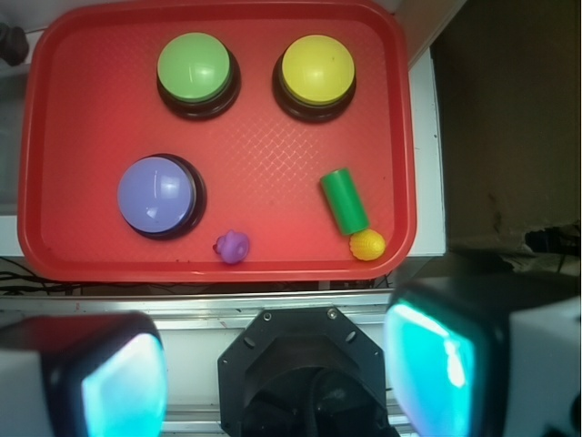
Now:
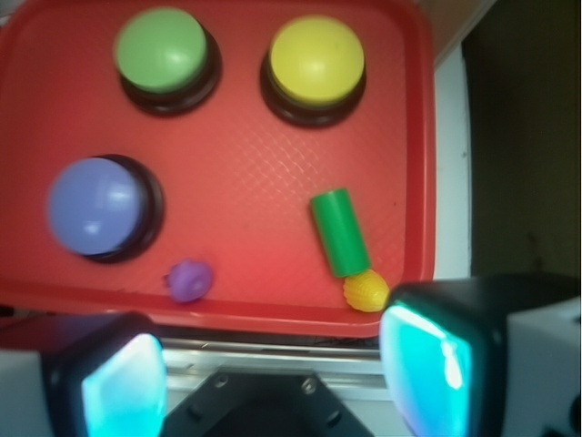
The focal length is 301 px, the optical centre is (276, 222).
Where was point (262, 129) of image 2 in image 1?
[277, 126]
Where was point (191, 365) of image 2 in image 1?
[241, 309]
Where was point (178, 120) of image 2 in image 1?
[210, 123]
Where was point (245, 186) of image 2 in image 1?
[268, 172]
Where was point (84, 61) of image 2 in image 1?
[122, 77]
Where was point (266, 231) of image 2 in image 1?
[288, 206]
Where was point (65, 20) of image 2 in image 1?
[99, 41]
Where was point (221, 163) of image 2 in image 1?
[247, 155]
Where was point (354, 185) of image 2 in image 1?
[352, 165]
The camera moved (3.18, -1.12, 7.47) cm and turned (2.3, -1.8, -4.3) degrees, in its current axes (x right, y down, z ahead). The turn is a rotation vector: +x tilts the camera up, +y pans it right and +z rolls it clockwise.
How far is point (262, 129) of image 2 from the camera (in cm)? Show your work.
Match in image 1: (277, 126)
Lens distortion: small
With the camera's turn undone = (277, 126) rotated by (-2.3, 1.8, 4.3) degrees = (293, 140)
Disparity in x = 293 - 262 = 31 px
Pixels from centre = 293 - 276 = 17 px
Depth = (focal length * move right - pixels from centre * move ahead) / disparity = (301 * 3.18 - 17 * 7.47) / 31 = (957.18 - 126.99) / 31 = 830.19 / 31 = 26.8 cm
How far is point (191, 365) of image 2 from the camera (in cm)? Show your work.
Match in image 1: (241, 309)
Lens distortion: small
With the camera's turn undone = (241, 309) rotated by (-2.3, 1.8, 4.3) degrees = (243, 319)
Disparity in x = 243 - 191 = 52 px
Pixels from centre = 243 - 276 = -33 px
Depth = (focal length * move right - pixels from centre * move ahead) / disparity = (301 * 3.18 - (-33) * 7.47) / 52 = (957.18 - (-246.51)) / 52 = 1203.69 / 52 = 23.1 cm
